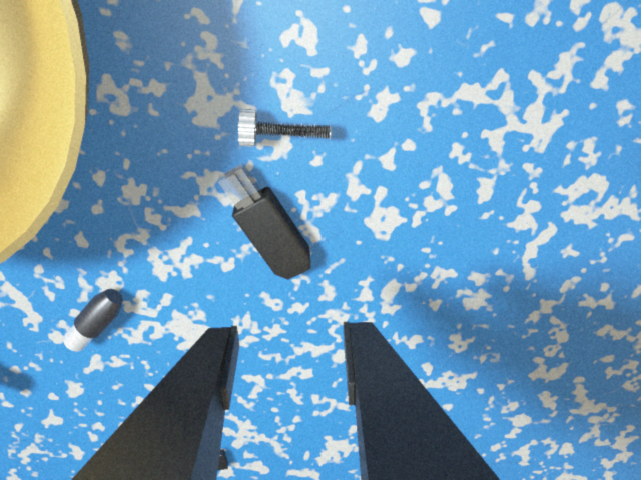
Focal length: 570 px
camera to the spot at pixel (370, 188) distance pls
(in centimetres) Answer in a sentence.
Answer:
The range from the camera to the spot at pixel (370, 188) is 24.8 centimetres.
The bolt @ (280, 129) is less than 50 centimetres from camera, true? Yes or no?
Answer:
Yes.
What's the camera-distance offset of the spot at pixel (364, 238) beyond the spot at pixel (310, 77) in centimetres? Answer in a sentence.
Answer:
How much farther the spot at pixel (364, 238) is than the spot at pixel (310, 77) from the camera: 3.7 centimetres.
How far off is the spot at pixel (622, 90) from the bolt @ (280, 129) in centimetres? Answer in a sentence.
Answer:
Going straight from the bolt @ (280, 129) to the spot at pixel (622, 90) covers 13.8 centimetres.
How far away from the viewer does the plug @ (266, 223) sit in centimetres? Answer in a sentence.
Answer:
The plug @ (266, 223) is at a depth of 24.1 centimetres.
